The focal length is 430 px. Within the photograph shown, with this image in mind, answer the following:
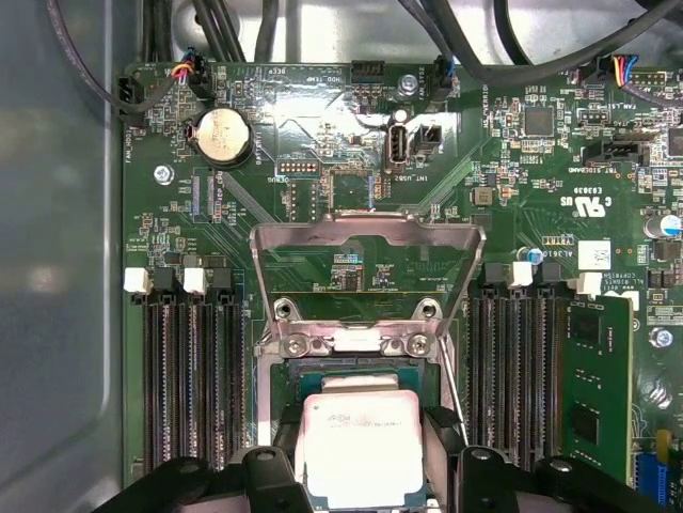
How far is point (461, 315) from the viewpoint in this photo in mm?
164

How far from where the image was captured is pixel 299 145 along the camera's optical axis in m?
0.164

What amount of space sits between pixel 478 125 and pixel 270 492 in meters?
0.145

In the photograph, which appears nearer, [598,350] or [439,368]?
[598,350]

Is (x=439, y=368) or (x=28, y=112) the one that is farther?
(x=439, y=368)

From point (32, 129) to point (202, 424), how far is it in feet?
0.373

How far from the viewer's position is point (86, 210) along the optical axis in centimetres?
14.5

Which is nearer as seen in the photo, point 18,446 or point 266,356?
point 18,446

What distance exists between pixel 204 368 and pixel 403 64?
14.0 cm

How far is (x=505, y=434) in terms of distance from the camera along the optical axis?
163 millimetres

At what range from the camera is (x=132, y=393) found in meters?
0.161

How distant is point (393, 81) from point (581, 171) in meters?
0.082

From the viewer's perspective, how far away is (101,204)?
15.4 cm

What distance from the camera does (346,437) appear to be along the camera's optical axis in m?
0.151

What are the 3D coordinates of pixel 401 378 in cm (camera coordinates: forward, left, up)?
(15.8, -2.3, -4.4)

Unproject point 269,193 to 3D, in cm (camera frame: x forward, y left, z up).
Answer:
(16.4, 2.7, 2.6)

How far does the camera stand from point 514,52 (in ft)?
0.559

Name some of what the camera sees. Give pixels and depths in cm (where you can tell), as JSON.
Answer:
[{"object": "green card", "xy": [596, 373], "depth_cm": 14.3}, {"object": "cpu cover", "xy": [363, 221]}]
